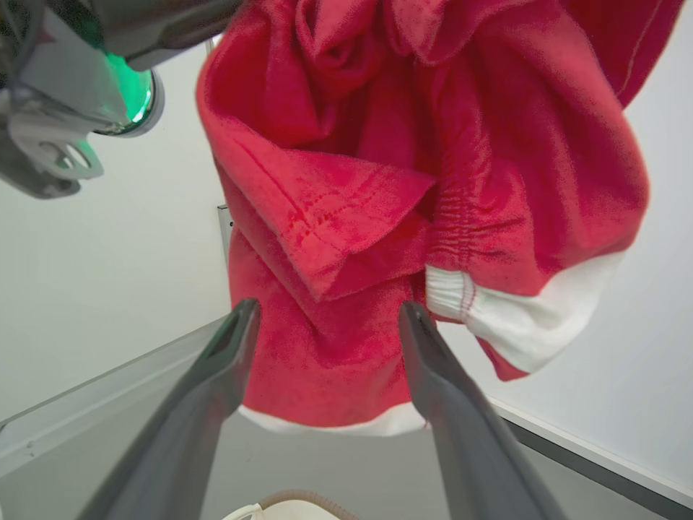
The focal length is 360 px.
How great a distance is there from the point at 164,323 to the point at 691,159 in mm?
923

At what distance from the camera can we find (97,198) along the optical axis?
2.024 ft

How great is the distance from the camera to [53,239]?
22.69 inches

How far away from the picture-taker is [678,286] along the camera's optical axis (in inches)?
18.01

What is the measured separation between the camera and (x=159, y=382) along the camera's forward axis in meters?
0.78

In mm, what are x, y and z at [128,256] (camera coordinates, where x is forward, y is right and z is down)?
(677, -433, -8)

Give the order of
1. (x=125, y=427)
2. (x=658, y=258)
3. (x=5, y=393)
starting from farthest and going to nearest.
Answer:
(x=125, y=427)
(x=5, y=393)
(x=658, y=258)

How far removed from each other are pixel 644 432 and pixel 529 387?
0.18 meters

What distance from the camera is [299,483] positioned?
0.60 meters

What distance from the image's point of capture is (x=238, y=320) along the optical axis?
0.308 ft

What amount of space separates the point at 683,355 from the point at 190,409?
64.8 cm

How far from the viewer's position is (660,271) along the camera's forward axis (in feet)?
1.53

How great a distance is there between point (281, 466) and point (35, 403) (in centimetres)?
47.2

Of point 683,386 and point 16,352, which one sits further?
point 16,352

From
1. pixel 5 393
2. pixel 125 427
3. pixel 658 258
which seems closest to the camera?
pixel 658 258

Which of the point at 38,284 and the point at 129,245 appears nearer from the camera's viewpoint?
the point at 38,284

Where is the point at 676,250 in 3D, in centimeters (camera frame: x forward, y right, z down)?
(45.0, 42.2, -1.2)

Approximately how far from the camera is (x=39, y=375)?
589 millimetres

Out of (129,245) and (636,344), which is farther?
(129,245)

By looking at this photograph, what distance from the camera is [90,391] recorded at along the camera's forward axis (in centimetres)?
66.1

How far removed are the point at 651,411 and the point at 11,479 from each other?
105.9 cm

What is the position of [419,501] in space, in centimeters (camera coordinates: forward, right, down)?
(56.4, 12.4, 41.1)

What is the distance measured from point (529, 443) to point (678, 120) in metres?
0.57
